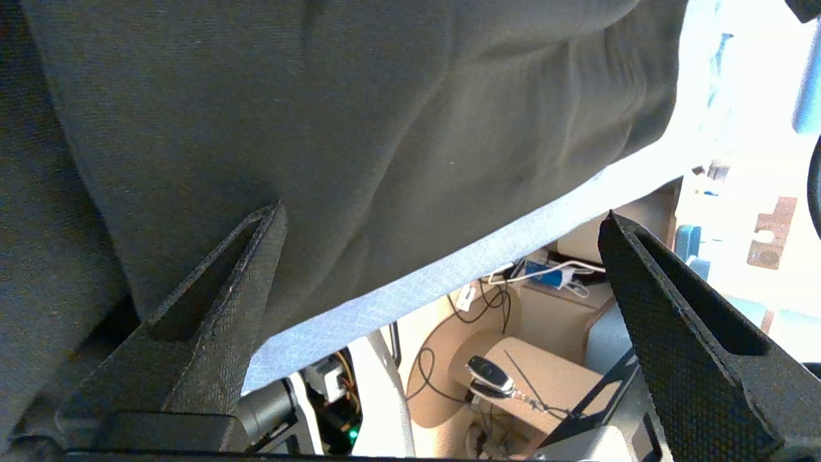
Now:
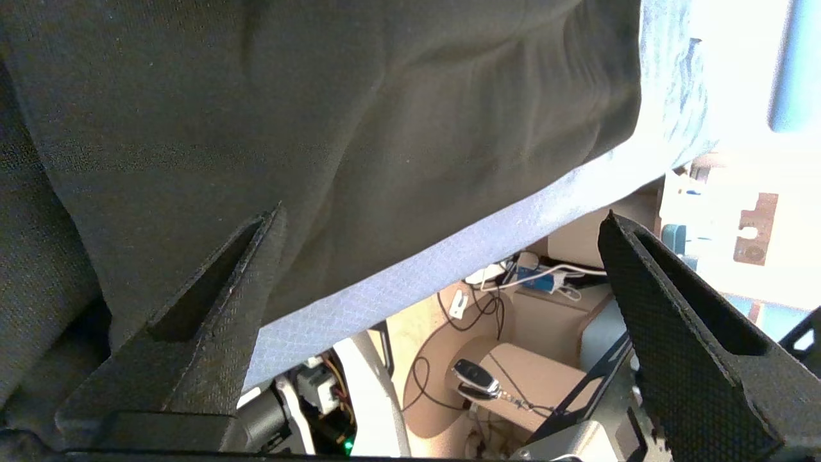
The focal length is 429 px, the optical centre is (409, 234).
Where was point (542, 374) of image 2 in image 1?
[552, 372]
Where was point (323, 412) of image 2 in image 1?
[329, 400]
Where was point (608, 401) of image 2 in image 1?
[625, 406]
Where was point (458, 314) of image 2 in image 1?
[464, 306]
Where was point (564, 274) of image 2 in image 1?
[573, 271]
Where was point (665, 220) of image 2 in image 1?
[680, 220]
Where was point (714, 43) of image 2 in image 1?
[745, 38]
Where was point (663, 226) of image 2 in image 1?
[678, 226]
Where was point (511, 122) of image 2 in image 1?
[552, 121]
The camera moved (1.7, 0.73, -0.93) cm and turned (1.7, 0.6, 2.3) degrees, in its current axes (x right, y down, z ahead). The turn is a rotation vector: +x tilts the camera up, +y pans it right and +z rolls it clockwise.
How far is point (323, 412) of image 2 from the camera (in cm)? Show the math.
Same point in image 1: (329, 400)
Lens distortion: small
Corrected for the turn = (329, 400) rotated by (-1.7, -0.6, -2.3) degrees = (330, 418)
Parallax in x = 330 - 323 = 7 px, too small to triangulate
Depth: about 77.4 cm
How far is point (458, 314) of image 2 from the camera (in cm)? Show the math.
Same point in image 1: (464, 306)
Lens distortion: small
Corrected for the turn = (464, 306) rotated by (-1.7, -0.6, -2.3) degrees = (463, 317)
Parallax in x = 463 - 458 = 5 px, too small to triangulate
Depth: about 127.6 cm
